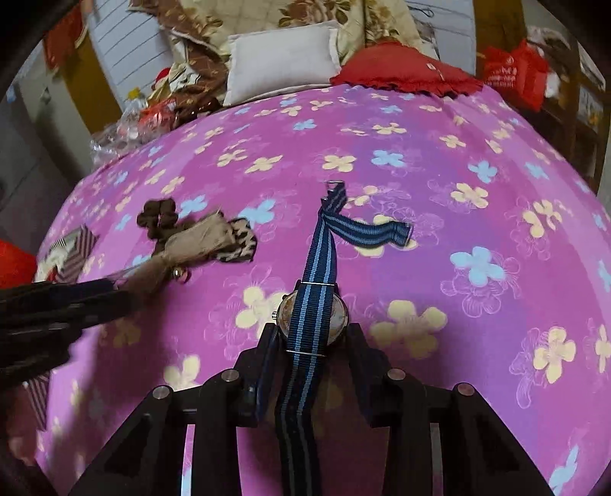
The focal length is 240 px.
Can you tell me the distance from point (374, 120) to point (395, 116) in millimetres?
44

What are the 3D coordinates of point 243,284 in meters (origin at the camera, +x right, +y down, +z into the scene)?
(-0.046, 0.010, 0.164)

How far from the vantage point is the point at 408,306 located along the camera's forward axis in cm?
13.3

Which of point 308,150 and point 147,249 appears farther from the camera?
point 308,150

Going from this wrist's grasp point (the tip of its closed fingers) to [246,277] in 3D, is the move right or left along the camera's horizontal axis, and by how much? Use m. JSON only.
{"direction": "left", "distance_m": 0.045}

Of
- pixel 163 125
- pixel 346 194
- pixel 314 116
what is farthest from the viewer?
pixel 163 125

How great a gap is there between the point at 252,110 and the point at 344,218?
0.430 meters

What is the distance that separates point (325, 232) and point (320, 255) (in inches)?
0.90

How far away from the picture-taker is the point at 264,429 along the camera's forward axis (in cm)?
10.7

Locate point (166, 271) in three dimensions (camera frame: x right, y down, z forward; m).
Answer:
(-0.120, 0.000, 0.174)

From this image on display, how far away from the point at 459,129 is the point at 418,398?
14.52 inches

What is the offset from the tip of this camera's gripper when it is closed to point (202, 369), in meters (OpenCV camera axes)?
(-0.069, 0.027, 0.003)

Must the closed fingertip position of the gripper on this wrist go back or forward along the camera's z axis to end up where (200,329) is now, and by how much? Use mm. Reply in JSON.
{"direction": "forward", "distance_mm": 20}

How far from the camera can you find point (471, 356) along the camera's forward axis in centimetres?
10.6

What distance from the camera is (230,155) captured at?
29.6 centimetres

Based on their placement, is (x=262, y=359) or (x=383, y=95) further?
(x=383, y=95)

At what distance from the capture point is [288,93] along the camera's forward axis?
0.603 metres

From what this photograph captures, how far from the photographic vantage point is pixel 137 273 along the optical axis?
0.496 ft

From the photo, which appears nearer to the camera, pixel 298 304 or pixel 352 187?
pixel 298 304

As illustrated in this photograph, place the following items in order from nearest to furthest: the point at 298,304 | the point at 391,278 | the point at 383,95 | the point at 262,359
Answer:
the point at 262,359, the point at 298,304, the point at 391,278, the point at 383,95

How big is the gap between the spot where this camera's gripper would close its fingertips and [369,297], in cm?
4.3

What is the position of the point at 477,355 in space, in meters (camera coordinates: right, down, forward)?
(0.099, 0.049, 0.105)

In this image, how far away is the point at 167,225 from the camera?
187 mm

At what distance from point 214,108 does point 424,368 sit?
3.074ft

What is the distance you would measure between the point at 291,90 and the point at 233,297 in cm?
74.1

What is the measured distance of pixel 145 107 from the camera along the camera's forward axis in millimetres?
634

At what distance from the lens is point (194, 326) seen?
0.152 m
